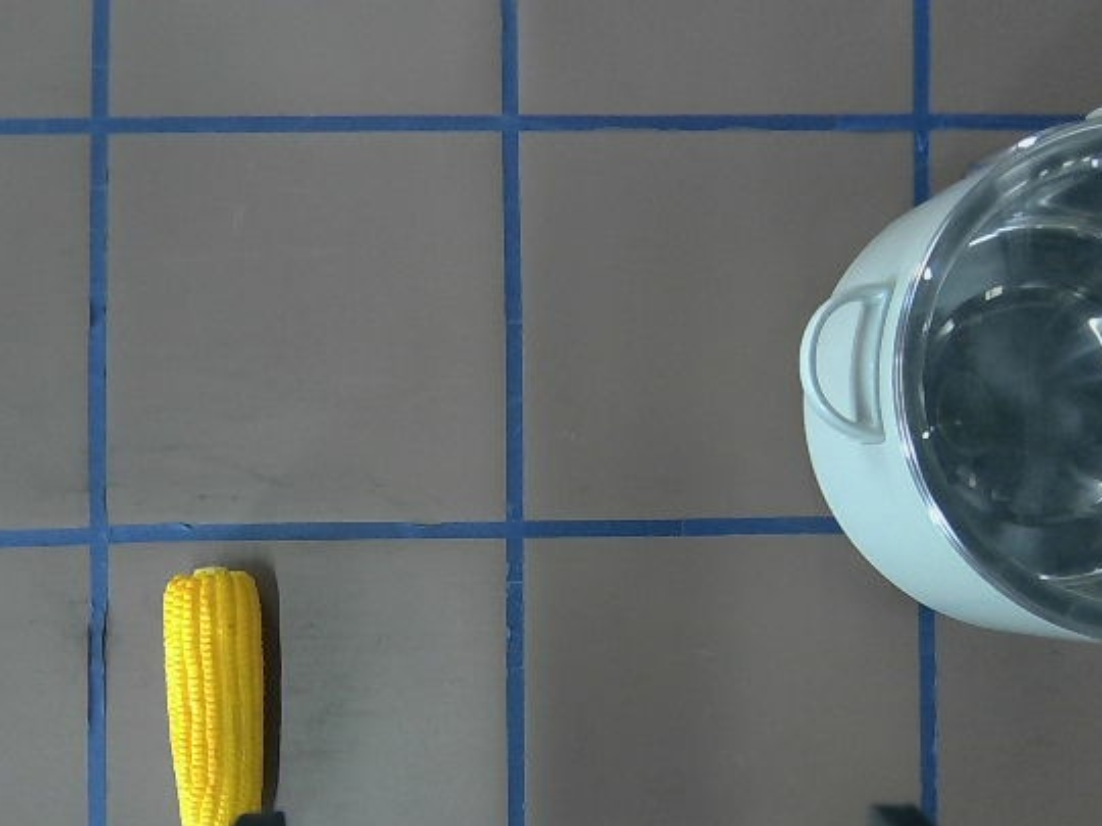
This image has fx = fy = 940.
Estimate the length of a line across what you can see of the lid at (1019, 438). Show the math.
Real size ≈ 20.6 cm
Opposite edges: (1019, 143), (1019, 602)
Apparent size = 602 - 143 = 459 px
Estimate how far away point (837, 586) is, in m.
0.548
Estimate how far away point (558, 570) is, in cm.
54.7
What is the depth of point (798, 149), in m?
0.555
